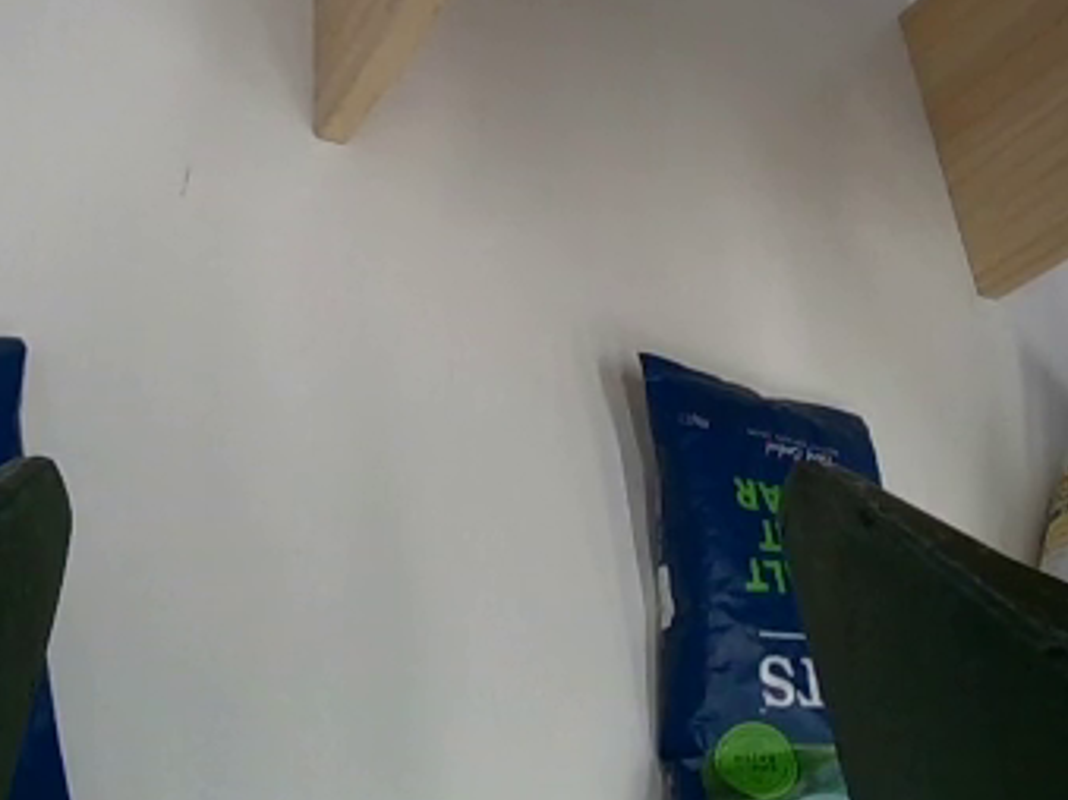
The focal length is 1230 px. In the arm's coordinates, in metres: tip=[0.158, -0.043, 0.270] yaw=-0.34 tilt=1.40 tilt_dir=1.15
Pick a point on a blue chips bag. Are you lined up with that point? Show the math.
Blue chips bag: pixel (748, 748)
Where the gripper would land if lowered straight down: (57, 790)
Gap right in the image ≈ 0.239 m
Gap up in the image ≈ 0.032 m
Image right, in the arm's axes = (cos(yaw), sin(yaw)) = (cos(-0.34), sin(-0.34)) = (0.943, -0.333)
Image up, in the arm's axes = (-sin(yaw), cos(yaw)) = (0.333, 0.943)
Move = gap right × image right + gap up × image up = 0.239 × (0.943, -0.333) + 0.032 × (0.333, 0.943) = (0.236, -0.049) m
Target = tip + move = (0.158, -0.043) + (0.236, -0.049) = (0.394, -0.092) m
Length of the move = √(0.236² + (-0.049)²) = 0.241 m
Lined up (within 0.02 m)? 0.241 ≥ 0.02, so no
